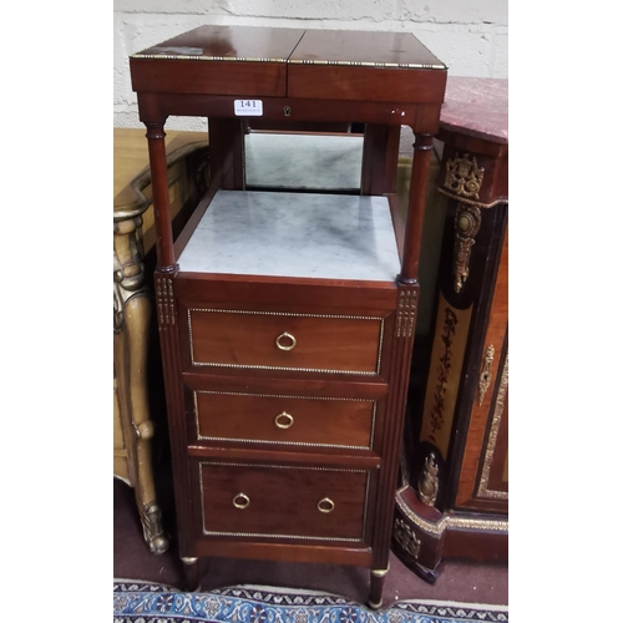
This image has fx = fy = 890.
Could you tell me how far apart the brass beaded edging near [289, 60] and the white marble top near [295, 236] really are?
About 1.2 feet.
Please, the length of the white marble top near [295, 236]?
I'd guess 1.2 feet.
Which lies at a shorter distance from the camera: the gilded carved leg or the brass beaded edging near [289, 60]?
The brass beaded edging is closer to the camera.
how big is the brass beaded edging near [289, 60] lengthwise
1.6 feet end to end.
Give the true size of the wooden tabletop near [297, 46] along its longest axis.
It comes to about 1.7 feet.
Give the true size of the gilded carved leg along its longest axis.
It's about 2.1 feet long.
